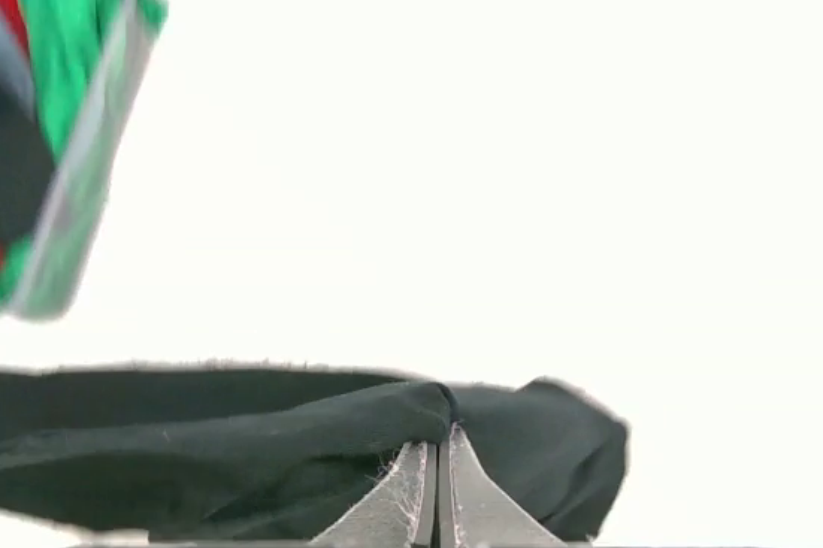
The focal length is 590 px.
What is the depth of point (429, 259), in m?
0.583
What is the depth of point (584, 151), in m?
0.595
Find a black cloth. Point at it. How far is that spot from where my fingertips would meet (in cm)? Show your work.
Where the fingertips would meet: at (437, 440), depth ≈ 14.9 cm
Black cloth: at (11, 162), depth ≈ 60.1 cm
Ahead = object depth - fingertip depth = 60.1 - 14.9 = 45.2 cm
Right of the fingertips ≈ -45.0 cm
Down from the fingertips ≈ -22.5 cm
Total distance = sqrt(ahead^2 + right^2 + down^2) = sqrt(45.2^2 + (-45.0)^2 + (-22.5)^2) = 67.6 cm
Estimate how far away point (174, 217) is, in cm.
63.7
